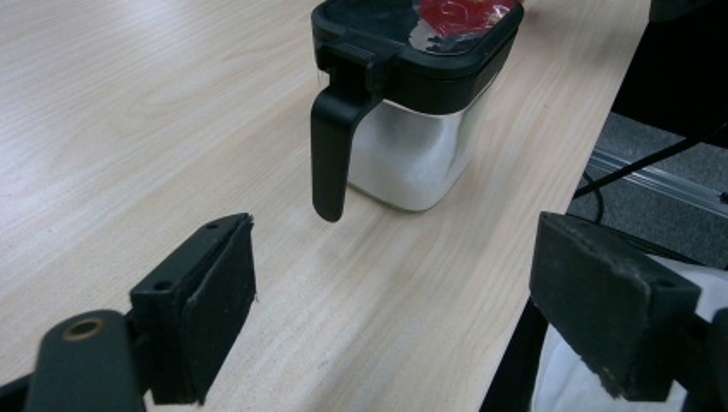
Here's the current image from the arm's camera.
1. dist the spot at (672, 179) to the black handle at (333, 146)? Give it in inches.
Straight line: 48.4 in.
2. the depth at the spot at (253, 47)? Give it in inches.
It's 11.6 in away.
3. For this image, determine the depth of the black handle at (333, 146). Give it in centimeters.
Somewhere near 14.4 cm.
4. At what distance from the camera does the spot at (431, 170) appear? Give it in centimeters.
The spot at (431, 170) sits about 17.7 cm away.
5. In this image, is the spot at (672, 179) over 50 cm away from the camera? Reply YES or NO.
YES
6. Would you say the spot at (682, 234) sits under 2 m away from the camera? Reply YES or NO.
YES
